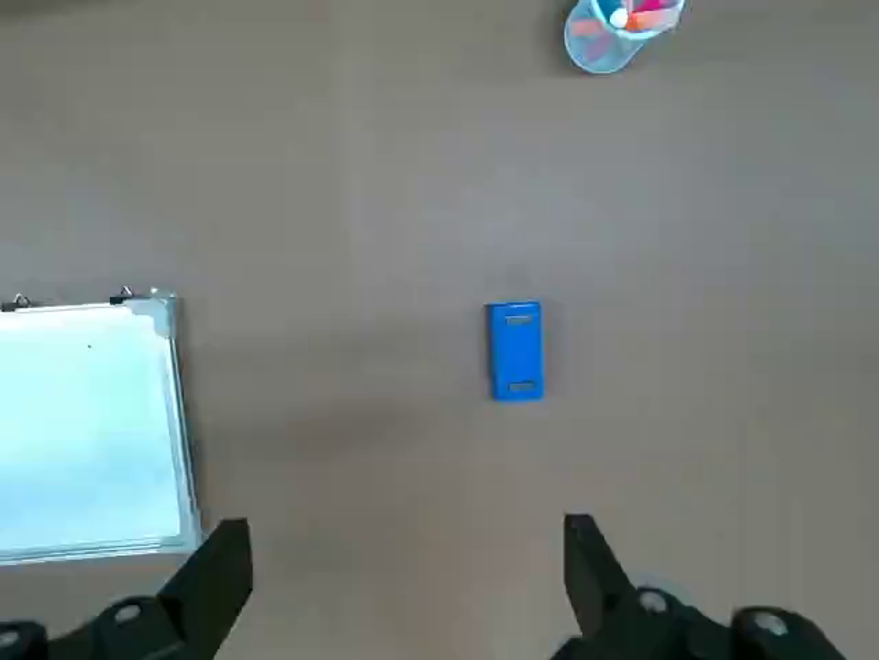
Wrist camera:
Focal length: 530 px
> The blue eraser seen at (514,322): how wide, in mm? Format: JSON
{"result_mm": 56}
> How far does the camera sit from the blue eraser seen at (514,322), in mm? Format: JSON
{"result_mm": 571}
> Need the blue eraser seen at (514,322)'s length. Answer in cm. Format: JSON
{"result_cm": 10.7}
